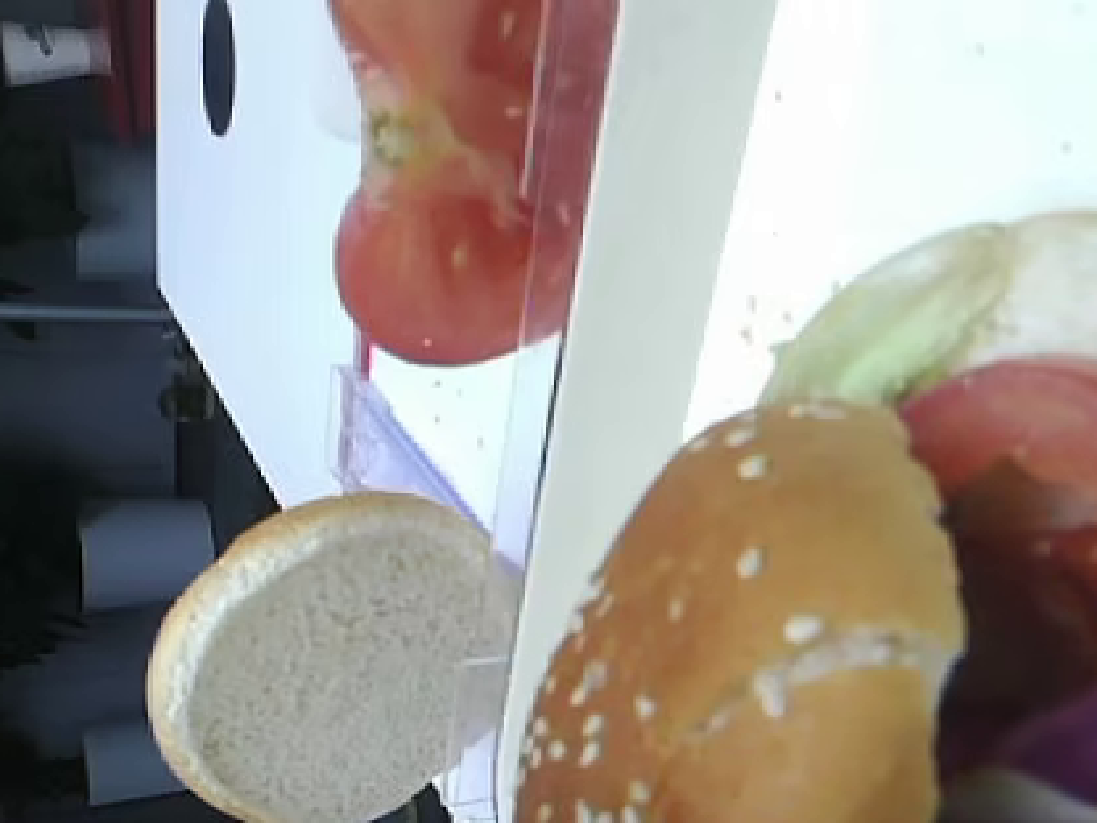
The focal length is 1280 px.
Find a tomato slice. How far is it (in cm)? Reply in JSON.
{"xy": [462, 222], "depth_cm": 24.1}
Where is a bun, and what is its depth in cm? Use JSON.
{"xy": [731, 792], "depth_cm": 10.4}
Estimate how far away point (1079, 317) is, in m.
0.141
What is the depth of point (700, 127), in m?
0.215
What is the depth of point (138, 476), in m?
3.676
